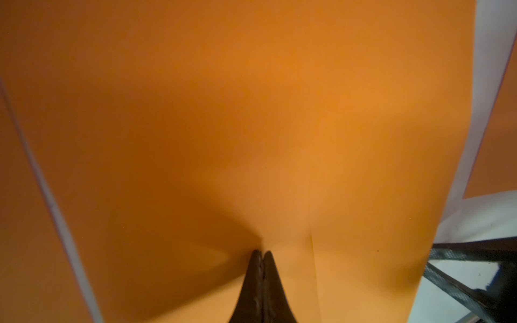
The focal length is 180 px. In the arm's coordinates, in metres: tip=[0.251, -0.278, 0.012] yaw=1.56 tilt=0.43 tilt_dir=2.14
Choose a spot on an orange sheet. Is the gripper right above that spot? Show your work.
Orange sheet: at (229, 127)
Going straight down, the gripper lands at: (257, 257)
Gap right in the image ≈ -0.013 m
Gap up in the image ≈ 0.066 m
Image right, in the arm's axes = (cos(yaw), sin(yaw)) = (cos(1.56), sin(1.56)) = (0.011, 1.000)
Image up, in the arm's axes = (-sin(yaw), cos(yaw)) = (-1.000, 0.011)
Move = gap right × image right + gap up × image up = -0.013 × (0.011, 1.000) + 0.066 × (-1.000, 0.011) = (-0.066, -0.012) m
Target = tip + move = (0.251, -0.278) + (-0.066, -0.012) = (0.185, -0.290) m
Distance to move = √((-0.066)² + (-0.012)²) = 0.067 m
Lined up (within 0.02 m)? 0.067 ≥ 0.02, so no
